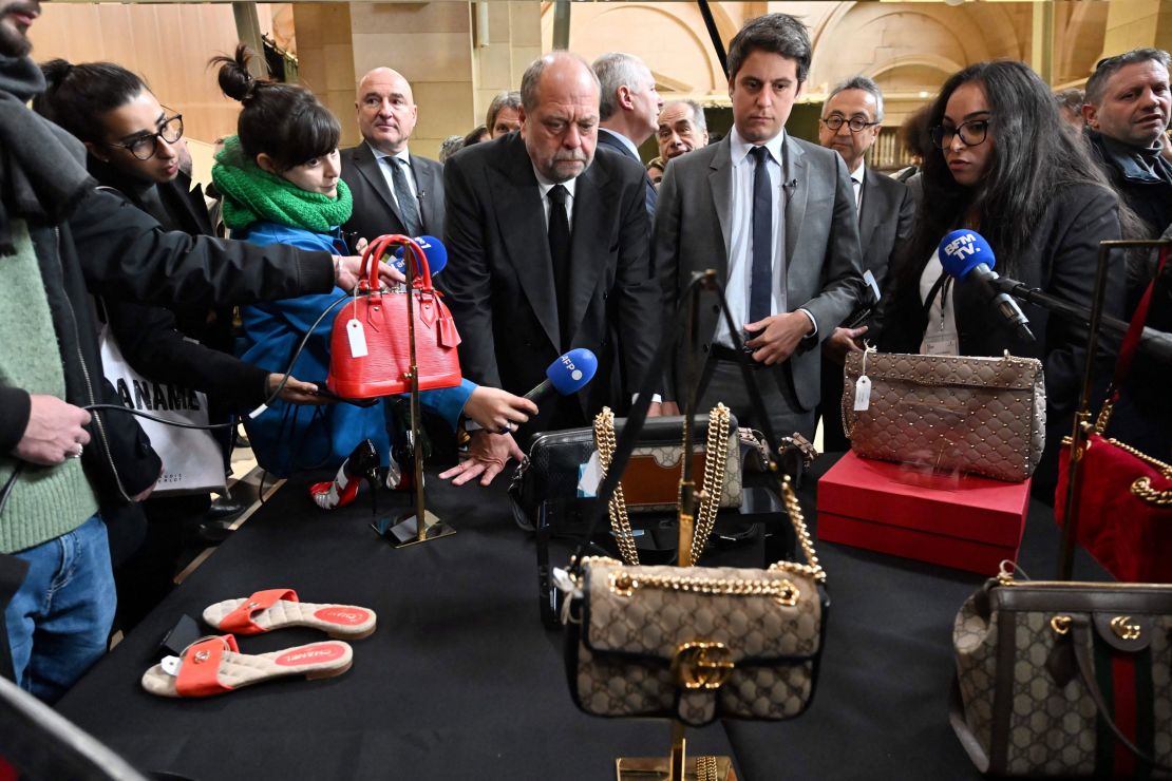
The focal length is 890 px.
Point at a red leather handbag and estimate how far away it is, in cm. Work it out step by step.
Position in the image: (393, 331)
Opposite edges: (379, 396), (412, 240)
Span in pixels = sqrt((412 - 379)**2 + (396 - 240)**2) = 159 px
True span ~ 25.3 cm
Distance = focal length * true span / span in pixels = 890 * 25.3 / 159 = 141.6 cm
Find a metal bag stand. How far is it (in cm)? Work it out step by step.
Position in the image: (417, 509)
Opposite edges: (413, 242), (415, 544)
Span in pixels = sqrt((415 - 413)**2 + (544 - 242)**2) = 302 px
True span ~ 50.7 cm
Distance = focal length * true span / span in pixels = 890 * 50.7 / 302 = 149.4 cm
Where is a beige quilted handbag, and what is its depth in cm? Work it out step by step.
Position in the image: (696, 637)
Opposite edges: (567, 649), (823, 625)
Span in pixels = sqrt((823 - 567)**2 + (649 - 625)**2) = 257 px
True span ~ 24.0 cm
Distance = focal length * true span / span in pixels = 890 * 24.0 / 257 = 83.1 cm
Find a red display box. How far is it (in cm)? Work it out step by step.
Position in the image: (922, 514)
Opposite edges: (818, 498), (1024, 528)
Span in pixels = sqrt((1024 - 818)**2 + (528 - 498)**2) = 208 px
True span ~ 32.5 cm
Distance = focal length * true span / span in pixels = 890 * 32.5 / 208 = 139.1 cm
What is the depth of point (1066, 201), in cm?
165.9
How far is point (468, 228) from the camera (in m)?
1.892
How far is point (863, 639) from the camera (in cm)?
119.0
